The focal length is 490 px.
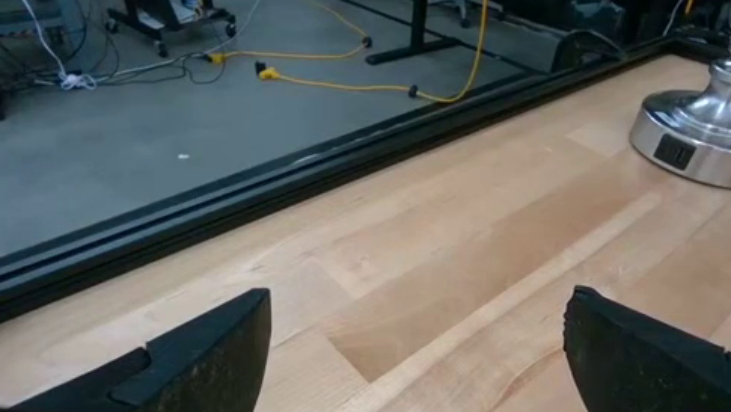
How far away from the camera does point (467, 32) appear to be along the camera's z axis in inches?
131.37

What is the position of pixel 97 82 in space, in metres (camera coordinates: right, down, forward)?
(-1.305, -0.600, 2.415)

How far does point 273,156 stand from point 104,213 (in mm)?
645

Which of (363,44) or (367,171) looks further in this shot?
(363,44)

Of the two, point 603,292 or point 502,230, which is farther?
point 502,230

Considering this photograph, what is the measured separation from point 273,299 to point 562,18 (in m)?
3.72

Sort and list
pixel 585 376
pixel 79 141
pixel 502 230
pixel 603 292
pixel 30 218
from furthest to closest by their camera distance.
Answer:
pixel 79 141
pixel 30 218
pixel 502 230
pixel 603 292
pixel 585 376

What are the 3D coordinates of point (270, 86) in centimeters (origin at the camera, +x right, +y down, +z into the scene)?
(-47.2, -59.2, 247.4)

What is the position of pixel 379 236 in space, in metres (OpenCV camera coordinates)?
(0.010, 0.021, 0.333)

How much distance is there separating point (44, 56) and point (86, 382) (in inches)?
121.12

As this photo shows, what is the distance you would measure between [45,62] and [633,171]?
2.89 metres

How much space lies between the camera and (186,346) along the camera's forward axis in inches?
2.95

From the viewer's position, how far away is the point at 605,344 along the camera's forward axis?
0.284 feet

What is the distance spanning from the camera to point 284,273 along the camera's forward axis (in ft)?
0.99

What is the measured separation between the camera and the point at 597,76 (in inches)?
22.45

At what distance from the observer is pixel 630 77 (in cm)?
58.4

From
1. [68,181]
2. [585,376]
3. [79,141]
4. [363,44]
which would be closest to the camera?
[585,376]

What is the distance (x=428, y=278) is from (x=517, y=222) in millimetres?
92

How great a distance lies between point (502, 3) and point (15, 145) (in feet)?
10.48

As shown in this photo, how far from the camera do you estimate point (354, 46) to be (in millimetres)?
2994

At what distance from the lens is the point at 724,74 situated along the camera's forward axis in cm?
40.5

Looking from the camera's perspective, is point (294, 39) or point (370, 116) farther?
point (294, 39)

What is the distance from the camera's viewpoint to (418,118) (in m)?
0.43
